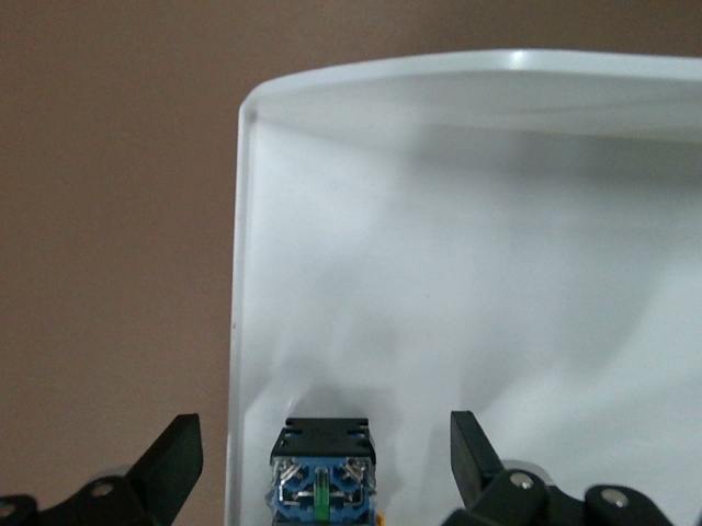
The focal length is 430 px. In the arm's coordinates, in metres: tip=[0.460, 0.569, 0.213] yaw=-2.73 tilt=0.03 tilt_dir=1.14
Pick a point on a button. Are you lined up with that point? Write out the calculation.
Button: at (321, 473)
Going straight down, the gripper lands at: (332, 375)
Error right in the image ≈ -0.002 m
Error up in the image ≈ -0.027 m
Image right, in the arm's axes = (cos(yaw), sin(yaw)) = (cos(-2.73), sin(-2.73)) = (-0.916, -0.400)
Image up, in the arm's axes = (-sin(yaw), cos(yaw)) = (0.400, -0.916)
Move = error right × image right + error up × image up = -0.002 × (-0.916, -0.400) + (-0.027) × (0.400, -0.916) = (-0.009, 0.026) m
Target = tip + move = (0.460, 0.569) + (-0.009, 0.026) = (0.451, 0.595) m
Length of the move = √((-0.009)² + 0.026²) = 0.028 m
Lined up (within 0.02 m)? 0.028 ≥ 0.02, so no
